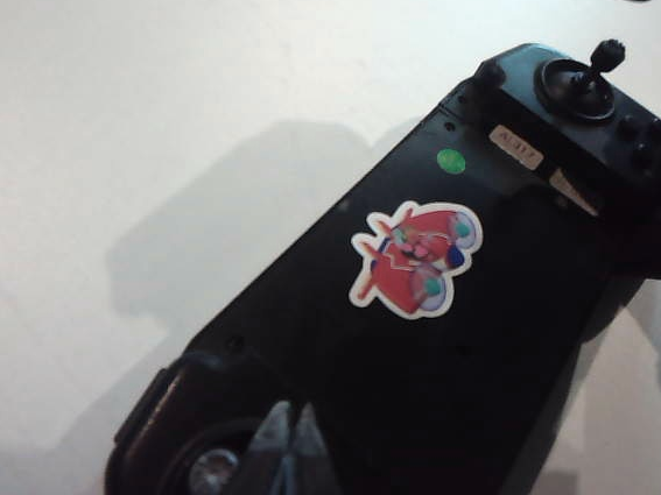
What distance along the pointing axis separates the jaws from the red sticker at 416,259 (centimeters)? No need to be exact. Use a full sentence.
In the gripper's forward direction, the gap from the tips to the red sticker at 416,259 measures 6cm.
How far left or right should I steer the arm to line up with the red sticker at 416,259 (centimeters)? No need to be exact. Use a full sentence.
Seen from the wrist camera, the red sticker at 416,259 is offset from the fingertips by 3cm to the right.
